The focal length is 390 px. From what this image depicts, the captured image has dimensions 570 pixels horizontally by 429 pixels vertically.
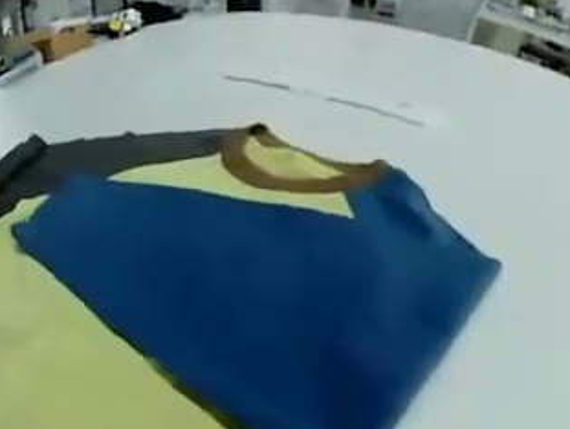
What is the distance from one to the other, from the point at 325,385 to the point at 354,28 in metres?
0.90

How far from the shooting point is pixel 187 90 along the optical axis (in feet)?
1.60

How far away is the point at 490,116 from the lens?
39.8 centimetres

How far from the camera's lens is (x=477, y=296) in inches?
6.99

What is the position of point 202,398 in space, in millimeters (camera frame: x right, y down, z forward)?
(-37, 74, 148)

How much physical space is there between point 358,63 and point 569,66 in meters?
3.85

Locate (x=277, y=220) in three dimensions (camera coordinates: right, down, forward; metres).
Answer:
(-0.004, 0.004, 0.234)

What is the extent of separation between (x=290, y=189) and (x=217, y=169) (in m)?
0.07

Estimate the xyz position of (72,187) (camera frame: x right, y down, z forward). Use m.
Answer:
(-0.180, -0.032, 0.295)

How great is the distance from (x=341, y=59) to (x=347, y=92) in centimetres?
17.8

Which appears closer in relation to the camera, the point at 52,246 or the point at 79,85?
the point at 52,246

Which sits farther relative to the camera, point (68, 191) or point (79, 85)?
point (79, 85)

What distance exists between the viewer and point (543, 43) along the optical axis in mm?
3164

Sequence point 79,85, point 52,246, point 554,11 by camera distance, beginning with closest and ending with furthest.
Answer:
point 52,246 → point 79,85 → point 554,11

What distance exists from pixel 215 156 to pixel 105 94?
35.2cm

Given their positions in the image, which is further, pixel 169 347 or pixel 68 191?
pixel 68 191

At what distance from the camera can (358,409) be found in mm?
131

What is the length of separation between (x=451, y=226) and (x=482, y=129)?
0.637ft

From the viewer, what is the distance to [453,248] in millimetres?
208

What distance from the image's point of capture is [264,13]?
3.750 ft

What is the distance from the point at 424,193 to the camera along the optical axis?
251 mm

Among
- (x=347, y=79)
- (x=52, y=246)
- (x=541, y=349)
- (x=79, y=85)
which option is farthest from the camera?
(x=79, y=85)

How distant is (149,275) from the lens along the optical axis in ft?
0.68
